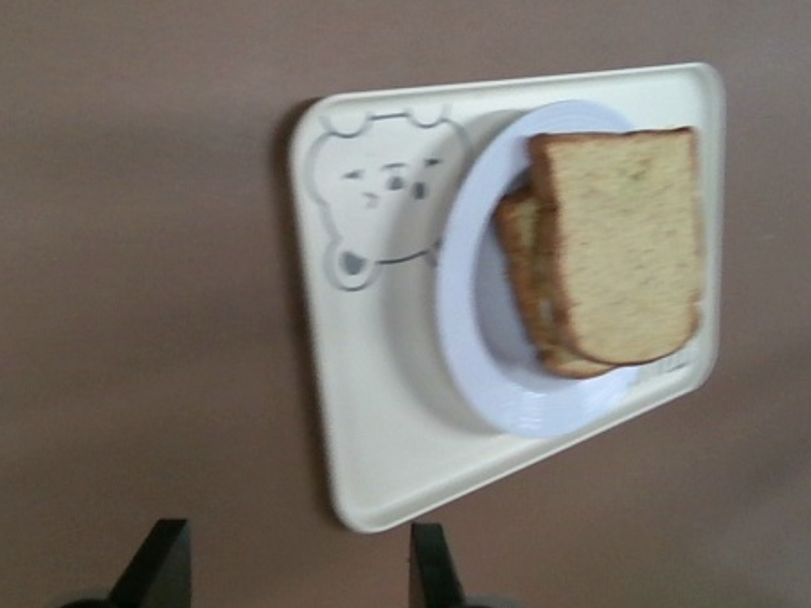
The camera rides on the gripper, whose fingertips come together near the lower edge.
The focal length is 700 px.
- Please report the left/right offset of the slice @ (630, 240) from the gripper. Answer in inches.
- right: 7.7 inches
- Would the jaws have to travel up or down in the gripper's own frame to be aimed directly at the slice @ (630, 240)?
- up
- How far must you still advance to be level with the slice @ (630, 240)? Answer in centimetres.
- 29.6 centimetres
